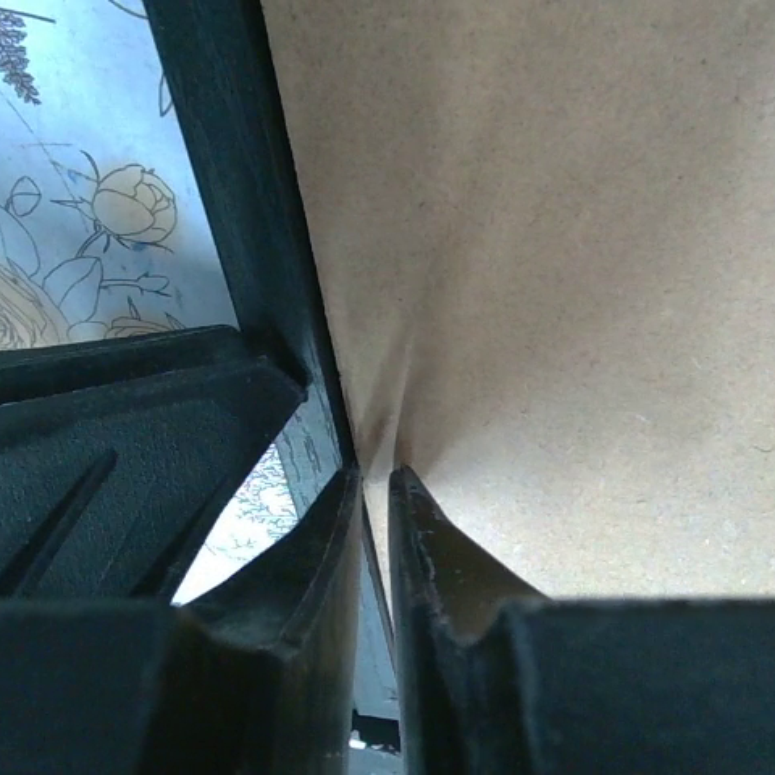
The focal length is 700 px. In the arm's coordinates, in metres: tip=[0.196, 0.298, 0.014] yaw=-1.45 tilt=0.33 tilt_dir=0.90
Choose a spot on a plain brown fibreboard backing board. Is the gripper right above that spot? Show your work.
Plain brown fibreboard backing board: at (683, 222)
Where the gripper would land: (383, 460)
Offset right in the picture ~ 0.049 m
Offset up in the picture ~ 0.062 m
Picture right, in the arm's axes = (cos(yaw), sin(yaw)) = (cos(-1.45), sin(-1.45)) = (0.121, -0.993)
Picture up, in the arm's axes = (-sin(yaw), cos(yaw)) = (0.993, 0.121)
Move = offset right * picture right + offset up * picture up = 0.049 * (0.121, -0.993) + 0.062 * (0.993, 0.121) = (0.067, -0.041) m
Target = tip + move = (0.196, 0.298) + (0.067, -0.041) = (0.263, 0.257) m
Length of the move = sqrt(0.067**2 + (-0.041)**2) = 0.079 m
Lined up (within 0.02 m)? 0.079 >= 0.02, so no
